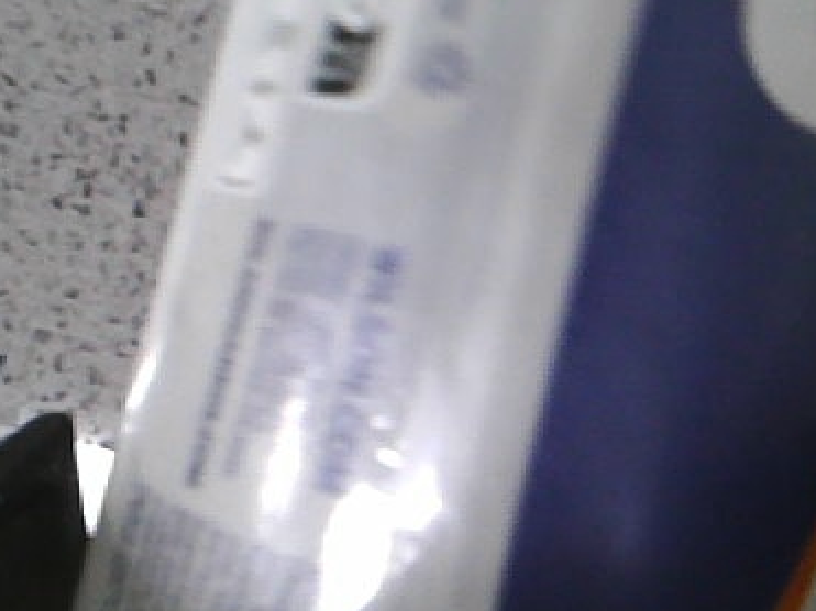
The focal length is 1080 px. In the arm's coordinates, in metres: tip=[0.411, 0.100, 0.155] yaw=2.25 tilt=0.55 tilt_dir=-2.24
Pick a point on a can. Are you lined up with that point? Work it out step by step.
Can: pixel (484, 451)
Where the gripper would land: (469, 480)
Gap right in the picture ≈ 0.007 m
Gap up in the picture ≈ 0.005 m
Picture right, in the arm's axes = (cos(yaw), sin(yaw)) = (cos(2.25), sin(2.25)) = (-0.628, 0.778)
Picture up, in the arm's axes = (-sin(yaw), cos(yaw)) = (-0.778, -0.628)
Move = gap right · picture right + gap up · picture up = 0.007 · (-0.628, 0.778) + 0.005 · (-0.778, -0.628) = (-0.008, 0.002) m
New position = tip + move = (0.411, 0.100) + (-0.008, 0.002) = (0.403, 0.102) m
Distance to move = √((-0.008)² + 0.002²) = 0.008 m
Lined up (within 0.02 m)? 0.008 < 0.02, so yes
